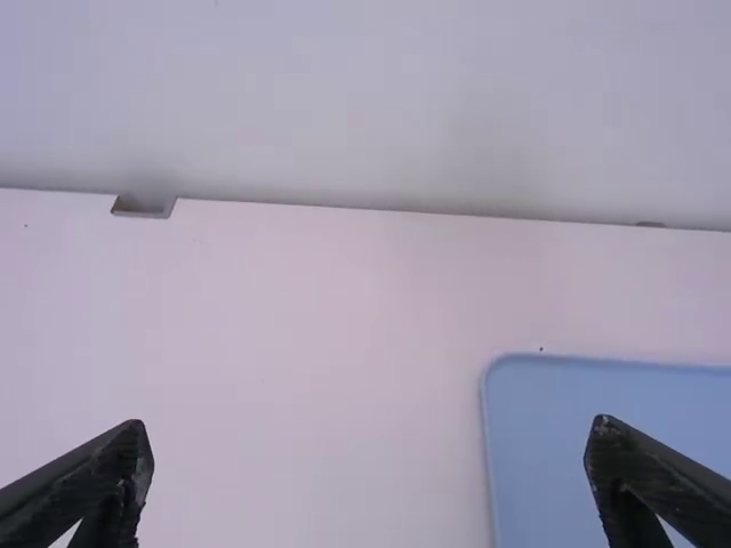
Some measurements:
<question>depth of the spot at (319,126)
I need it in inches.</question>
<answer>approx. 17.4 in</answer>
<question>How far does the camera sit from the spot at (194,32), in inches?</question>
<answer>approx. 14.7 in</answer>
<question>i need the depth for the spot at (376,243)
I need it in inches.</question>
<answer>approx. 18.6 in</answer>
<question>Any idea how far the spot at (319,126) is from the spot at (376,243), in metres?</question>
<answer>approx. 0.131 m</answer>
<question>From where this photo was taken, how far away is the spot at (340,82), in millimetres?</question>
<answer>approx. 405 mm</answer>
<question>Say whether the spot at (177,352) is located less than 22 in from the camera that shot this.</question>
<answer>yes</answer>
